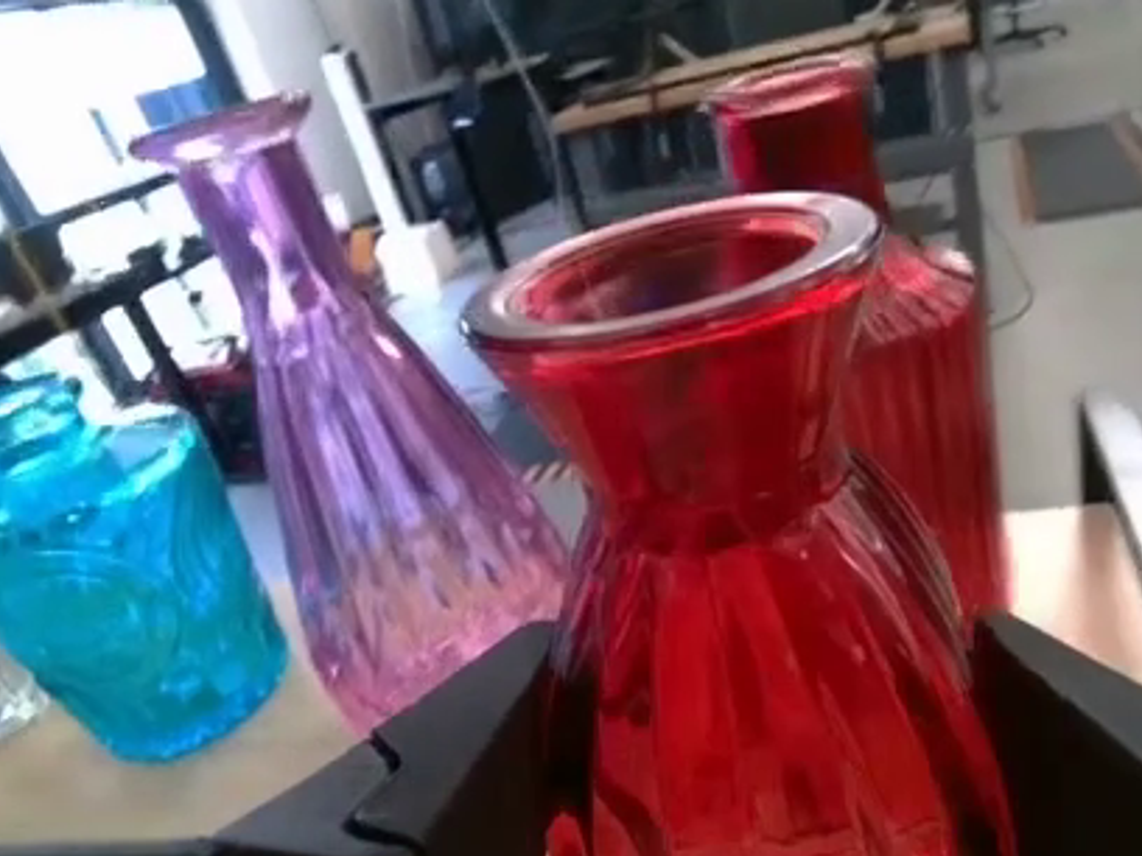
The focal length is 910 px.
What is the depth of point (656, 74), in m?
2.597
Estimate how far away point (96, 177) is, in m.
3.443
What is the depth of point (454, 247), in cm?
373.5
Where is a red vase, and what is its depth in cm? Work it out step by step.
Location: (782, 843)
Edges: (556, 663), (947, 589)
Apparent size = √((947 − 556)² + (663 − 589)²) = 398 px
True size ≈ 3.9 cm
Distance from the camera = focal length × true size / apparent size = 910 × 3.9 / 398 = 8.9 cm
